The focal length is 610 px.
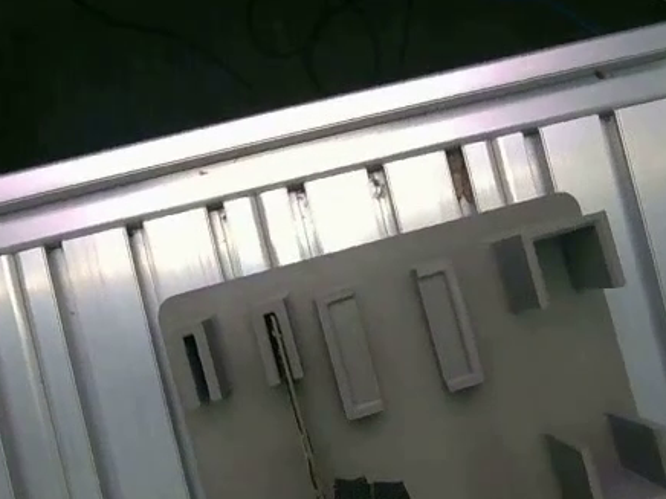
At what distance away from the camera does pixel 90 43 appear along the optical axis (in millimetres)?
1135

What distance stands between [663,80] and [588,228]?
4.20 inches

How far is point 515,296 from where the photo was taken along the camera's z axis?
277 mm

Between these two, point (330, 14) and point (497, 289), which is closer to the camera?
point (497, 289)

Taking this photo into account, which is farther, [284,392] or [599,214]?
[284,392]

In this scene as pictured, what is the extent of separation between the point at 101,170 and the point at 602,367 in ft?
0.846

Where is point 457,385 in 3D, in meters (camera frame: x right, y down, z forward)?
(0.056, 0.062, 0.273)

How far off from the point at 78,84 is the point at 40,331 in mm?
969

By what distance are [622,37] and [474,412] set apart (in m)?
0.202

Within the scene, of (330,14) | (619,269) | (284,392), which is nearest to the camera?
(619,269)

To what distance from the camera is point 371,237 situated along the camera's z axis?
0.294 metres

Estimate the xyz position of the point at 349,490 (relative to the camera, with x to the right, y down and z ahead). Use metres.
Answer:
(0.004, 0.064, 0.158)

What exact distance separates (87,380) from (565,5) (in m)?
1.191

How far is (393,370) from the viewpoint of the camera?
282 mm

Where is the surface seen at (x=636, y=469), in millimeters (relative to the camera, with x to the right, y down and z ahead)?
(138, 100, 270)

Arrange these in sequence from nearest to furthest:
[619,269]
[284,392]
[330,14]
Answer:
[619,269]
[284,392]
[330,14]

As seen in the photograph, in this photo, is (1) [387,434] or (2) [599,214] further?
(1) [387,434]

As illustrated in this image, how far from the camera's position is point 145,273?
0.963 feet

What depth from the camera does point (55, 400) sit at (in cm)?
28.3

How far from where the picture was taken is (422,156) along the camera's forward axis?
11.79 inches

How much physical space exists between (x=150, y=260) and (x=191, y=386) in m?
0.070

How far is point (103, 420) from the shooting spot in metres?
0.284

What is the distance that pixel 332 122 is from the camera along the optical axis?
0.977 ft
